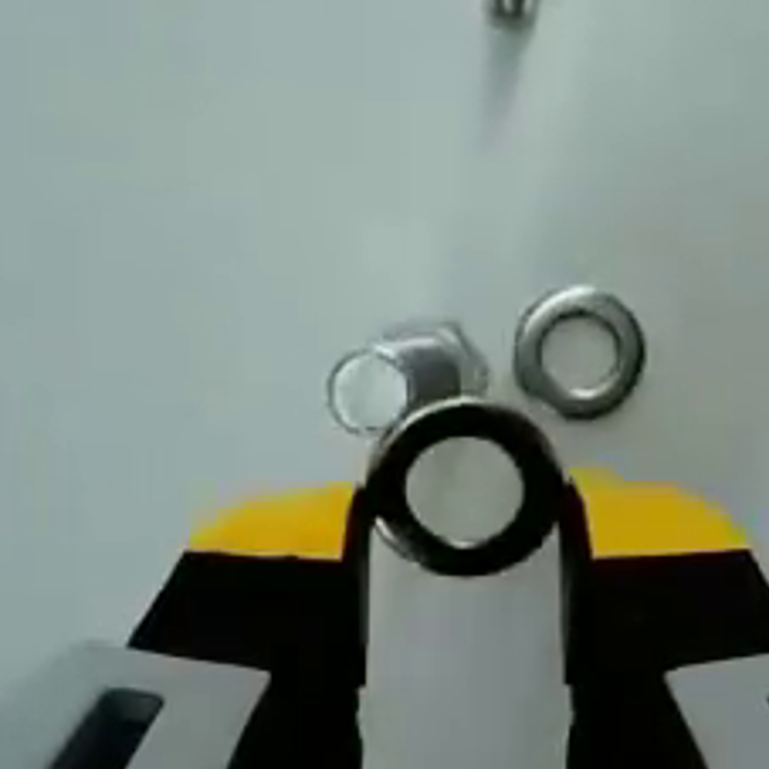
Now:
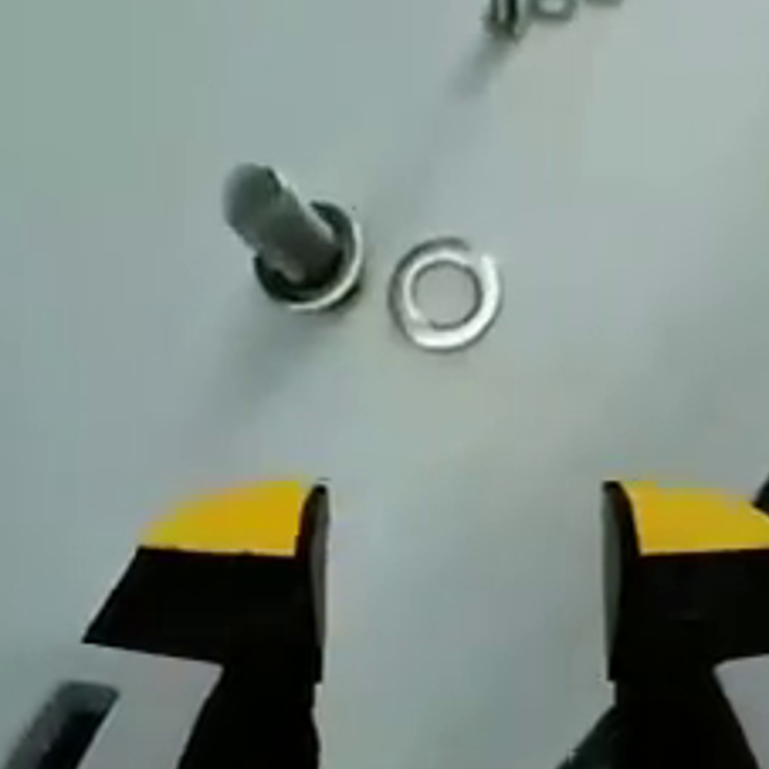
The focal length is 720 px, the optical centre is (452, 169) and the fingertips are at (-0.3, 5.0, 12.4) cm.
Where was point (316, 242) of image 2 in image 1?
[425, 361]
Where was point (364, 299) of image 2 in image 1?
[492, 389]
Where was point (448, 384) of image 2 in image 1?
[617, 444]
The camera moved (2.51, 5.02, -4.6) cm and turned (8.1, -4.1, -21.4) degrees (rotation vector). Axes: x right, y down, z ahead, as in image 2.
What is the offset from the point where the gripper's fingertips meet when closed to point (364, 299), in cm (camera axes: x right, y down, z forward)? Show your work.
In image 1: (492, 389)
Lens distortion: small
With the camera's turn undone = (492, 389) rotated by (-8.1, 4.1, 21.4) degrees = (439, 514)
Disparity in y = 514 - 299 = 215 px
Pixels from centre = 514 - 169 = 345 px
Depth = (focal length * move down - pixels from centre * move ahead) / disparity = (720 * 5.02 - 345 * (-4.6)) / 215 = (3614.4 - (-1587)) / 215 = 5201.4 / 215 = 24.2 cm
Right of the camera = (x - centre x) * depth / focal length = (364 - 452) * 24.2 / 720 = -3.0 cm
Down from the camera = (y - centre y) * depth / focal length = (299 - 169) * 24.2 / 720 = 4.4 cm
From the fingertips = (right, down, depth) - fingertips = (-3.0, 4.4, 24.2) - (-0.3, 5.0, 12.4) = (-2.7, -0.6, 11.8) cm
Between the fingers? no
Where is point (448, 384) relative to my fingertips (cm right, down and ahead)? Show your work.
In image 1: (617, 444)
Lens distortion: significant, but it mostly cancels in the depth
With the camera's turn undone = (617, 444) rotated by (-8.1, 4.1, 21.4) degrees = (543, 628)
Disparity in y = 628 - 384 = 244 px
Pixels from centre = 628 - 169 = 459 px
Depth = (focal length * move down - pixels from centre * move ahead) / disparity = (720 * 5.02 - 459 * (-4.6)) / 244 = (3614.4 - (-2111.4)) / 244 = 5725.8 / 244 = 23.5 cm
Right of the camera ~ -0.1 cm
Down from the camera ~ 7.2 cm
From the fingertips = (right, down, depth) - fingertips = (-0.1, 7.2, 23.5) - (-0.3, 5.0, 12.4) = (0.2, 2.2, 11.1) cm
Between the fingers? no
